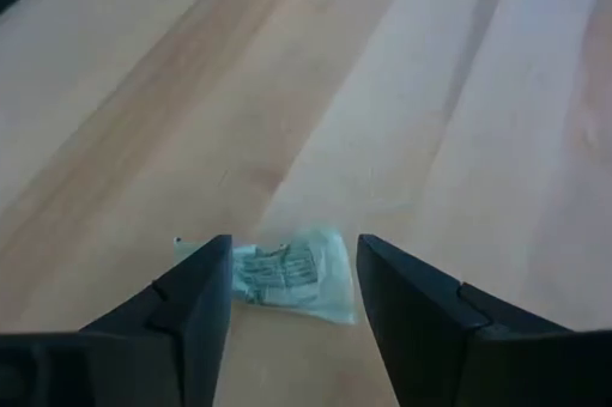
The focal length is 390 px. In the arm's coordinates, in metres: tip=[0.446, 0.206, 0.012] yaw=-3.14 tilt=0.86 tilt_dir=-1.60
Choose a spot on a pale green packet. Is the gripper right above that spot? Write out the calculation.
Pale green packet: at (291, 277)
Spot straight below the gripper: (300, 269)
Offset right in the image ≈ -0.003 m
Offset up in the image ≈ -0.003 m
Image right, in the arm's axes = (cos(yaw), sin(yaw)) = (cos(-3.14), sin(-3.14)) = (-1.000, -0.002)
Image up, in the arm's axes = (-sin(yaw), cos(yaw)) = (0.002, -1.000)
Move = offset right × image right + offset up × image up = -0.003 × (-1.000, -0.002) + (-0.003) × (0.002, -1.000) = (0.003, 0.003) m
Goal = tip + move = (0.446, 0.206) + (0.003, 0.003) = (0.449, 0.209) m
Length of the move = √(0.003² + 0.003²) = 0.004 m
Lined up (within 0.02 m)? 0.004 < 0.02, so yes
